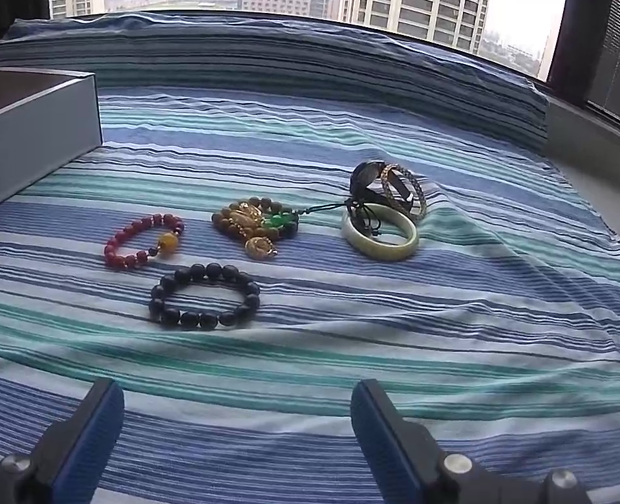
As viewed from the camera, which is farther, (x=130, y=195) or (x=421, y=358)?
(x=130, y=195)

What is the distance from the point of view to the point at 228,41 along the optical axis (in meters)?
0.649

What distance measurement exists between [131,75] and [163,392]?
2.162 feet

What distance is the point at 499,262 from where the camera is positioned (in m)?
0.387

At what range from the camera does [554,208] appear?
53.4 centimetres

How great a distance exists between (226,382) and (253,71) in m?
0.609

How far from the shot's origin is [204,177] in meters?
0.422

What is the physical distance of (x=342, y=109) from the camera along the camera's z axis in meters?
0.665

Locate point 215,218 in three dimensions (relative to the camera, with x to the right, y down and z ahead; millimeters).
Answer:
(-85, -31, 354)

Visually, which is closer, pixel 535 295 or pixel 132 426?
pixel 132 426

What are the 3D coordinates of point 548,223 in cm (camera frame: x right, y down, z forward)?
(34.1, -4.4, 48.8)

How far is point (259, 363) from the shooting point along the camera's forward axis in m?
0.252

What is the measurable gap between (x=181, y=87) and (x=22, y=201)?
0.419 m

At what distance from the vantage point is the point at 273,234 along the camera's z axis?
35.0 cm

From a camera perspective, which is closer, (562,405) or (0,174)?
(562,405)

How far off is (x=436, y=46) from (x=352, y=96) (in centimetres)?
28.2

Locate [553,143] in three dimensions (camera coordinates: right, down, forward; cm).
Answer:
(55.7, -24.4, 74.9)

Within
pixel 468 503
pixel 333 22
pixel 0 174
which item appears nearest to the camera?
pixel 468 503

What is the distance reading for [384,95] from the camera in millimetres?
704

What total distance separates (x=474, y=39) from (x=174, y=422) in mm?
976

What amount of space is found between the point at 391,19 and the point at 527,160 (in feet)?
1.385

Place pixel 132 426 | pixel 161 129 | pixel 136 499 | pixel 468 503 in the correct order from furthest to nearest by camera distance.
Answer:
pixel 161 129 → pixel 132 426 → pixel 136 499 → pixel 468 503

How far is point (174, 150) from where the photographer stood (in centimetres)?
46.3
